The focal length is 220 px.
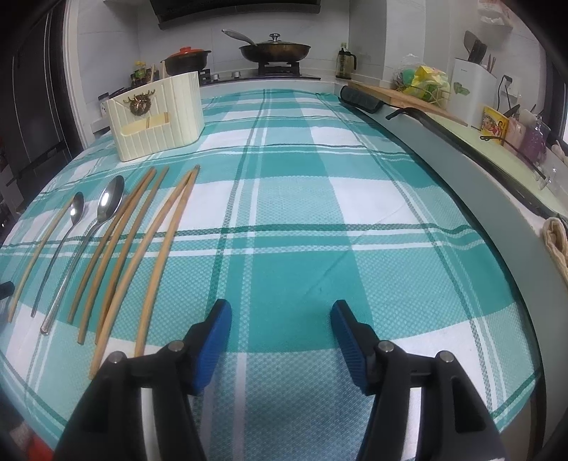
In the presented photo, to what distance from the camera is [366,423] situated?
7.4cm

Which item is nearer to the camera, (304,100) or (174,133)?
(174,133)

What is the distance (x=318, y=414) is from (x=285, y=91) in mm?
797

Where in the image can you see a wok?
(273,49)

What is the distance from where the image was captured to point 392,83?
60.8 cm

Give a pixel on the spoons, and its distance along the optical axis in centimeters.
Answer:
(92, 227), 17.4 centimeters

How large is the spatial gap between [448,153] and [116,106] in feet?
1.555

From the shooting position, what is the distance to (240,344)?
108 mm

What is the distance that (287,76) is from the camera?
0.688 m

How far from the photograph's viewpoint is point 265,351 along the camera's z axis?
0.105 m

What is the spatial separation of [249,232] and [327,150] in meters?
0.179

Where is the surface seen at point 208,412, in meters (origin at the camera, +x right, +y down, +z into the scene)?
(-0.036, 0.083, 0.080)

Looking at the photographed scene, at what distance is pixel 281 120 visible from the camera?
0.374m

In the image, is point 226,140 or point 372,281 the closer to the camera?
point 372,281

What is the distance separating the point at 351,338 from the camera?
8.3 cm

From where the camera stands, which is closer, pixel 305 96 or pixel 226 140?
pixel 226 140

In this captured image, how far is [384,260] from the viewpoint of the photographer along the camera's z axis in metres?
0.144

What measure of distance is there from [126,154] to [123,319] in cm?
31.3

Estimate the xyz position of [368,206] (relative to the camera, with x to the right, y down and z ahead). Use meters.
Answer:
(0.081, -0.036, 0.186)
